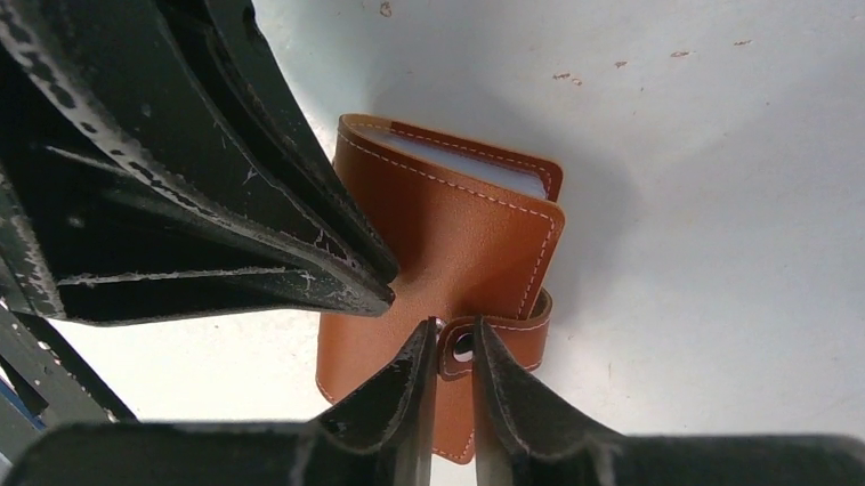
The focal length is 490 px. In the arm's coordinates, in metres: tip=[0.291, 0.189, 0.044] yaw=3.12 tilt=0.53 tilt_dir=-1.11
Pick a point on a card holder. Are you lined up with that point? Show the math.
Card holder: pixel (469, 223)
Going straight down, the gripper lands at: (453, 329)
Error right in the image ≈ 0.003 m
Error up in the image ≈ 0.032 m
Image right, in the arm's axes = (cos(yaw), sin(yaw)) = (cos(3.12), sin(3.12)) = (-1.000, 0.022)
Image up, in the arm's axes = (-sin(yaw), cos(yaw)) = (-0.022, -1.000)
Move = error right × image right + error up × image up = 0.003 × (-1.000, 0.022) + 0.032 × (-0.022, -1.000) = (-0.004, -0.032) m
Goal = tip + move = (0.291, 0.189) + (-0.004, -0.032) = (0.287, 0.157) m
Length of the move = √((-0.004)² + (-0.032)²) = 0.032 m
Lined up (within 0.02 m)? 0.032 ≥ 0.02, so no
